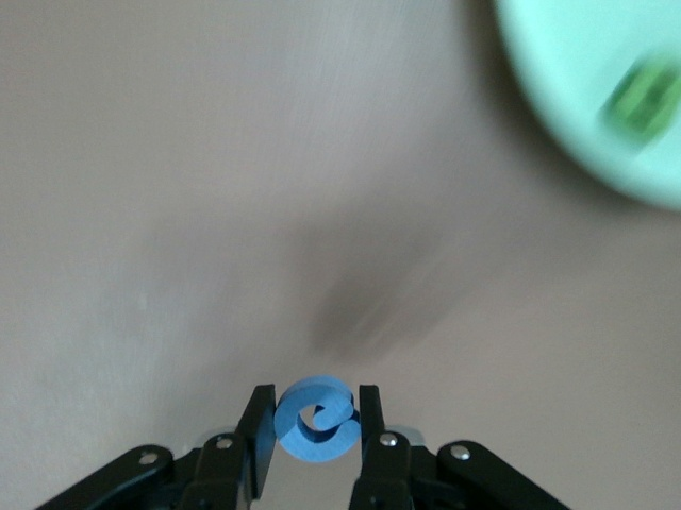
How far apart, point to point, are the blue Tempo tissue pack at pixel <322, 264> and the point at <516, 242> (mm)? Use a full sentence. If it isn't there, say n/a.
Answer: n/a
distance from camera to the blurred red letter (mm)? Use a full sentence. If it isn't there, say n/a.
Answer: n/a
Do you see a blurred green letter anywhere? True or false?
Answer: True.
